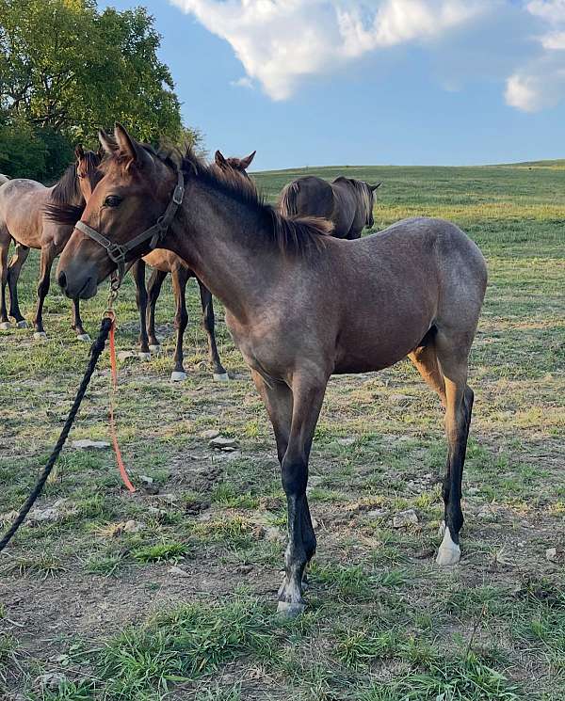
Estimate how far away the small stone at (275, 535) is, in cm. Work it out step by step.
Edge pixels: (264, 537), (285, 537)
Physical size ≈ 12.6 cm
Size in pixels = 285 − 264 = 21 px
Focal length ≈ 620 px
Distance = focal length × physical size ÷ size in pixels = 620 × 12.6 ÷ 21 = 372.0 cm
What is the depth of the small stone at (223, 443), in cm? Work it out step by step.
Edge pixels: (208, 442), (239, 446)
Physical size ≈ 25.8 cm
Size in pixels = √((239 − 208)² + (446 − 442)²) = 31 px
Distance = focal length × physical size ÷ size in pixels = 620 × 25.8 ÷ 31 = 516.0 cm
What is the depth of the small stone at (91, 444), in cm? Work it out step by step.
Edge pixels: (71, 444), (110, 444)
Physical size ≈ 33.1 cm
Size in pixels = 110 − 71 = 39 px
Distance = focal length × physical size ÷ size in pixels = 620 × 33.1 ÷ 39 = 526.2 cm
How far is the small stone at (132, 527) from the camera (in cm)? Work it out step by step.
Edge pixels: (123, 528), (144, 526)
Physical size ≈ 13.5 cm
Size in pixels = √((144 − 123)² + (528 − 526)²) = 21 px
Distance = focal length × physical size ÷ size in pixels = 620 × 13.5 ÷ 21 = 398.6 cm
